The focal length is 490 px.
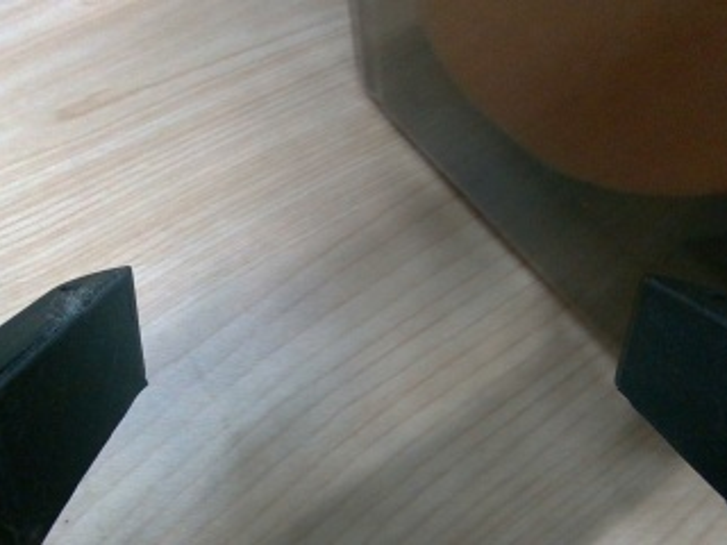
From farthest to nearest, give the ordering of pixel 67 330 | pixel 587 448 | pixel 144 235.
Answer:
pixel 144 235 → pixel 587 448 → pixel 67 330

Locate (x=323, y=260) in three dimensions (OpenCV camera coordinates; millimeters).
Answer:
(-12, -4, 147)

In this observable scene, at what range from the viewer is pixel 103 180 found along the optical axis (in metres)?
0.159

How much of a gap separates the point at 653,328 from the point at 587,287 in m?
0.050

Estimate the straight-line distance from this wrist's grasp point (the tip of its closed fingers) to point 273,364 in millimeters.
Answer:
38

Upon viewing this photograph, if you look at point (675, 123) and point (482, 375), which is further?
point (482, 375)

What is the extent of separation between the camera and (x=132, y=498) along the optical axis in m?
0.118

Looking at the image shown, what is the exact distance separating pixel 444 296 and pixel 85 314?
97 millimetres

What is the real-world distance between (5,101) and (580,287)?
0.205 m

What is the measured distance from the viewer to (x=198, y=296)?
14.1 centimetres

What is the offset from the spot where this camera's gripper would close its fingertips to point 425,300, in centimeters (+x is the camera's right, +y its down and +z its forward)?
(1.5, 0.0, 2.8)

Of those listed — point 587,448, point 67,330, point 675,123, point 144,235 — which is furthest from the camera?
point 144,235

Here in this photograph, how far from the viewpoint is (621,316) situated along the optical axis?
0.126 meters

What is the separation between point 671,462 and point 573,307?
44 mm

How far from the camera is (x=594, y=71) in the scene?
0.300 feet

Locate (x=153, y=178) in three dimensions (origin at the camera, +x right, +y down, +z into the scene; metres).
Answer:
(-0.070, -0.031, 0.159)

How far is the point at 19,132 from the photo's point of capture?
0.167m

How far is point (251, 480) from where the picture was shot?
0.395 feet

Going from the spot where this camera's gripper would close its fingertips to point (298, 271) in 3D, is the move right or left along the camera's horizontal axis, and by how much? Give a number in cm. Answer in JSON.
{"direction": "left", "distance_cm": 2.2}

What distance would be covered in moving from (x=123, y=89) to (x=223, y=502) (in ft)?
0.483

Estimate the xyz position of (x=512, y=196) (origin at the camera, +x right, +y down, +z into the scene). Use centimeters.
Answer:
(3.9, -2.0, 13.2)

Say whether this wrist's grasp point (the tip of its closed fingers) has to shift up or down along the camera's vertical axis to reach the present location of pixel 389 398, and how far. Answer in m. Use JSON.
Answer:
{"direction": "down", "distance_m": 0.025}

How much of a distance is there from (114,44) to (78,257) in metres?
0.095

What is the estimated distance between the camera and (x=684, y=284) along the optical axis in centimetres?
8.0

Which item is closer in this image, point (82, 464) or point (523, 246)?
point (82, 464)

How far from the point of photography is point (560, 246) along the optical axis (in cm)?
12.8

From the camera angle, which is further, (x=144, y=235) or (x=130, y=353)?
(x=144, y=235)
